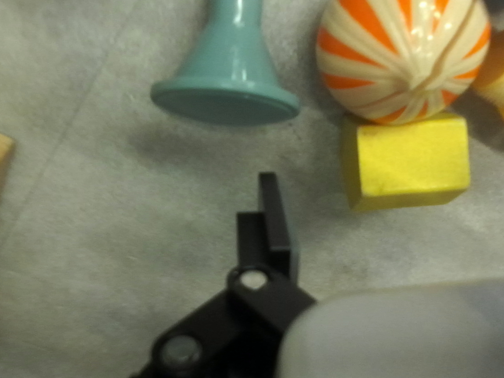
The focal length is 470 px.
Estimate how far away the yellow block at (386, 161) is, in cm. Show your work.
Actual size ≈ 4.7 cm
Opposite edges: (341, 164), (468, 157)
Size in pixels = √((468 − 341)² + (164 − 157)²) = 127 px
Depth = focal length × actual size / size in pixels = 470 × 4.7 / 127 = 17.4 cm
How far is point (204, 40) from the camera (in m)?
0.15
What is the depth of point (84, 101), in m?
0.19
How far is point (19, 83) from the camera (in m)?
0.18
